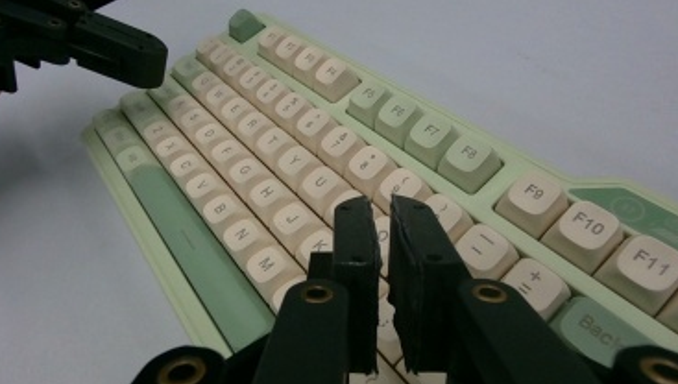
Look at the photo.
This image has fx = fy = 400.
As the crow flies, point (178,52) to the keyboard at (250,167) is two hundred one millimetres.
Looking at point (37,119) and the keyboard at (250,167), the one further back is point (37,119).
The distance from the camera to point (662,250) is one hundred thirteen millimetres.
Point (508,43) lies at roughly two hundred forty-seven millimetres from the camera.
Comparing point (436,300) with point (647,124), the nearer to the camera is point (436,300).
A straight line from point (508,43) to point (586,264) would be one hundred seventy-one millimetres long.
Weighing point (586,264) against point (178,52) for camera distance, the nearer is point (586,264).
